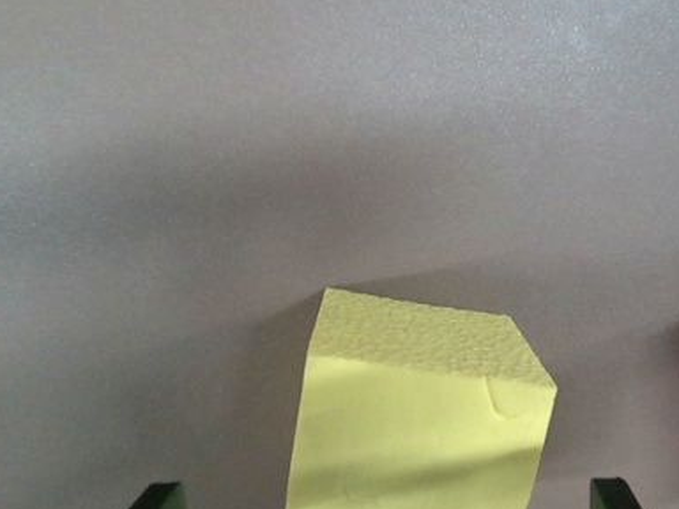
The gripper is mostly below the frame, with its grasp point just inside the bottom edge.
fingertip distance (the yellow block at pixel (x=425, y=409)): 2 cm.
